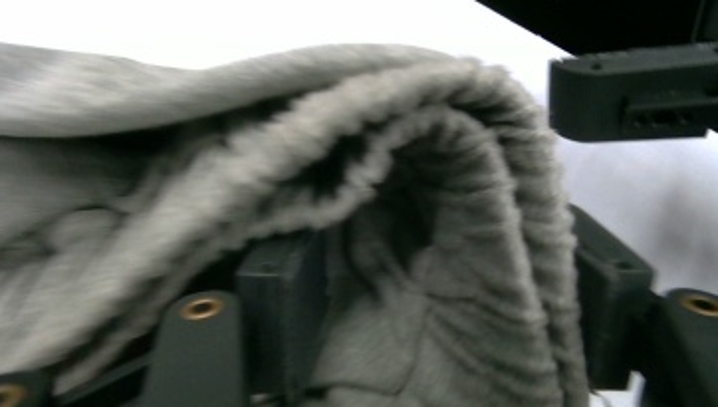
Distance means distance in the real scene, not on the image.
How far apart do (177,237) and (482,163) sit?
51 millimetres

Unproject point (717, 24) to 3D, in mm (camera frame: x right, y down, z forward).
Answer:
(137, -68, 156)

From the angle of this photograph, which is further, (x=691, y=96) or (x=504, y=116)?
(x=691, y=96)

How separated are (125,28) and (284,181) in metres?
0.211

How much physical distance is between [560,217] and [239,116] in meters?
0.059

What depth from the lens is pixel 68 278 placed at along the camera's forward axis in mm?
82

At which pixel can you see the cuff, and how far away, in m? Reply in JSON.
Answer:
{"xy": [258, 145], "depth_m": 0.069}

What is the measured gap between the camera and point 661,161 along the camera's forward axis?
0.801 feet

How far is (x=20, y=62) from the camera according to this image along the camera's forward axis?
8.1 centimetres

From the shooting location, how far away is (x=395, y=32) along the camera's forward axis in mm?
281

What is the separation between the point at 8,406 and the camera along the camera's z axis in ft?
0.186

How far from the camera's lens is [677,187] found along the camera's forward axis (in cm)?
23.1

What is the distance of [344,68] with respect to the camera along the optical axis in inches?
2.96

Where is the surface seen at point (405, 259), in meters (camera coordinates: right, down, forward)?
(0.010, 0.012, 0.096)

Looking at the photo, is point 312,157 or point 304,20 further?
point 304,20

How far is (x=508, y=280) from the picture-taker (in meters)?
0.073

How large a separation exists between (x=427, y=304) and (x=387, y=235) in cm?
1.7

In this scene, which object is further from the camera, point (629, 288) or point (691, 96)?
point (691, 96)
